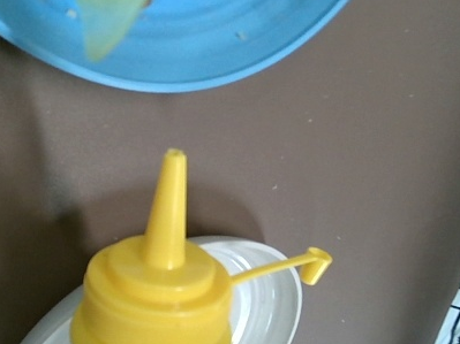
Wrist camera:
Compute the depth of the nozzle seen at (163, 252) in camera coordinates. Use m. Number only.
0.11
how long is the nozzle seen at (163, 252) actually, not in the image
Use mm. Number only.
27
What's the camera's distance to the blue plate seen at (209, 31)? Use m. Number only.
0.17
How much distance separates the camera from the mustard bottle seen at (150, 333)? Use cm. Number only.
10
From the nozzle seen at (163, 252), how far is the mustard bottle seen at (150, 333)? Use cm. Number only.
2
